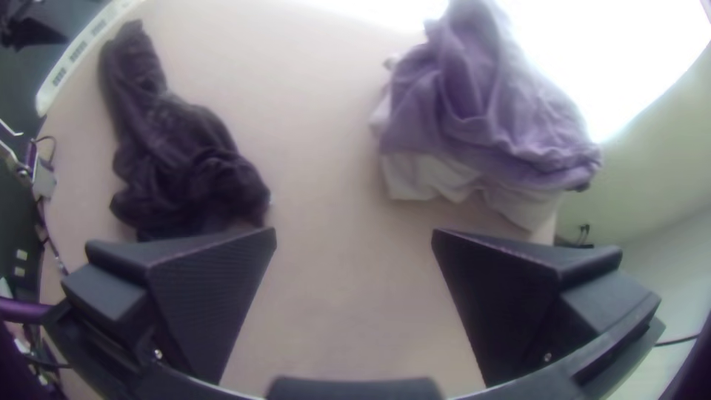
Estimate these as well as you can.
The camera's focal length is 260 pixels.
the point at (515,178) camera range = 26 cm.
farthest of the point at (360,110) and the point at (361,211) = The point at (360,110).
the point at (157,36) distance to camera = 39 cm.
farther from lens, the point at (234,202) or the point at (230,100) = The point at (230,100).
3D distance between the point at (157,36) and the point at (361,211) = 59 cm.
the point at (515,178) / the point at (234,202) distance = 32 cm.
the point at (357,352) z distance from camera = 24 cm.
